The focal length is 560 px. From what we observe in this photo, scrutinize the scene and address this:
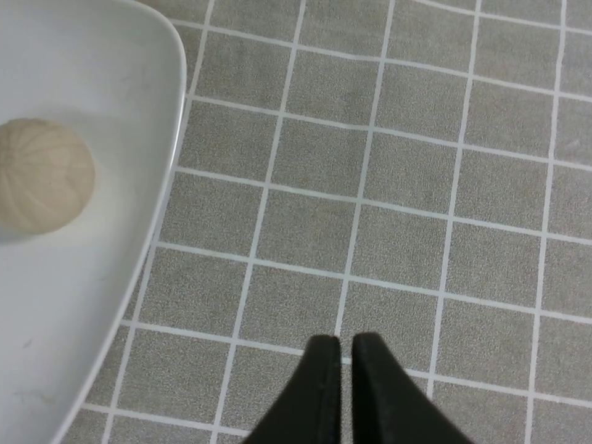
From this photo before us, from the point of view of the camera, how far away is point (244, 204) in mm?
290

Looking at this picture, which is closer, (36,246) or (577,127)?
(36,246)

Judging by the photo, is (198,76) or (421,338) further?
(198,76)

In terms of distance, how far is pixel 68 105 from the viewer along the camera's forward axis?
295 mm

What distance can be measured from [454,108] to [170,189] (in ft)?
0.519

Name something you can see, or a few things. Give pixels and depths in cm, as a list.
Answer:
- plate (118,258): 27.3 cm
- beige bun (32,174): 24.8 cm

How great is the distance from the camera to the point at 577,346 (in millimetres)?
272

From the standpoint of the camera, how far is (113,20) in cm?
29.4

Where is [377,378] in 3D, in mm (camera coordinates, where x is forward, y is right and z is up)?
(93, 14, -26)

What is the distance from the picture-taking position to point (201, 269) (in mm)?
282

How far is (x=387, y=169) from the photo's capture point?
0.965 feet

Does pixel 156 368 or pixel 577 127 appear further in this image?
pixel 577 127

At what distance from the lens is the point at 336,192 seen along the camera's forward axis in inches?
11.48

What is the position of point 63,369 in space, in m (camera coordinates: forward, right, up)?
(0.261, -0.106, -0.067)

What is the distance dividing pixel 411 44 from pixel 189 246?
16.6 cm

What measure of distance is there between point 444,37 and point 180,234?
0.182 meters

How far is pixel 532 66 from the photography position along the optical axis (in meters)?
0.310

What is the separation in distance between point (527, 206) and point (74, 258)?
0.230 meters
